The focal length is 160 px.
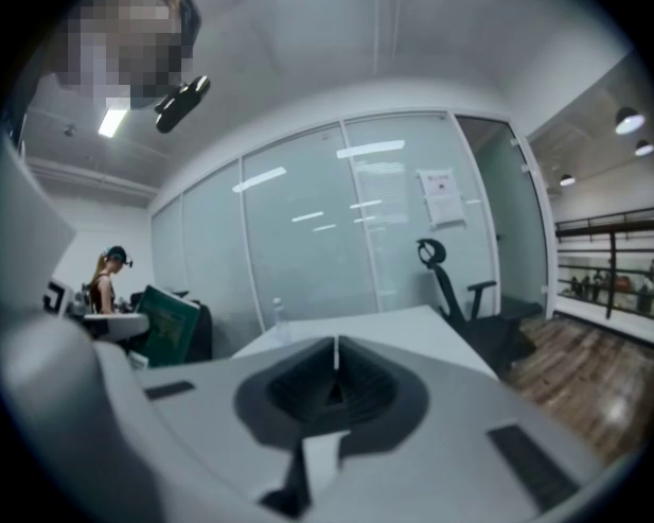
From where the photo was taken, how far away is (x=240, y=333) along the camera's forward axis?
4.991 feet

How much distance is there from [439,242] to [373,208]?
610mm

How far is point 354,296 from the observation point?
48.61 inches

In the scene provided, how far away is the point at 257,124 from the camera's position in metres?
1.430

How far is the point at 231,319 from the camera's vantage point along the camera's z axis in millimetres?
1536

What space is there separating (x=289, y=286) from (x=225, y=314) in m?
0.897

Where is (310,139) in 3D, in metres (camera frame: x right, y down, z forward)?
(-0.172, -1.145, 1.283)

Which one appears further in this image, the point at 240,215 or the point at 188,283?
the point at 188,283

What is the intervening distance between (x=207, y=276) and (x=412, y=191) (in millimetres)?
2228

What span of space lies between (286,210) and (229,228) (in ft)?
2.226

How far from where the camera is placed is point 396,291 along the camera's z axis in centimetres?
116.1

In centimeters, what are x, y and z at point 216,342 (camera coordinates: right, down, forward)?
(-135.6, 98.0, 163.0)

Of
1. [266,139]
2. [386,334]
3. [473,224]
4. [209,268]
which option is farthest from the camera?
[209,268]

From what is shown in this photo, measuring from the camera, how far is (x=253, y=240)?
1.432m

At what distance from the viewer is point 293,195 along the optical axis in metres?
1.328

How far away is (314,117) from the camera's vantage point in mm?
1280

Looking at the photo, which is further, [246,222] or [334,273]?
[246,222]

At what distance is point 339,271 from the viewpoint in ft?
4.117

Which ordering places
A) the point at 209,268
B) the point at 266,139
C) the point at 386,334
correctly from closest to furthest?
the point at 386,334 < the point at 266,139 < the point at 209,268

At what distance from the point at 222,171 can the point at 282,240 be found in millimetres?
1206

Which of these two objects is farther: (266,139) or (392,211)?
(266,139)

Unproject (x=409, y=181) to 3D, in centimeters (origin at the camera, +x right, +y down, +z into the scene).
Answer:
(65.8, -64.2, 110.7)

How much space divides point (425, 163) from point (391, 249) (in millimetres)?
800
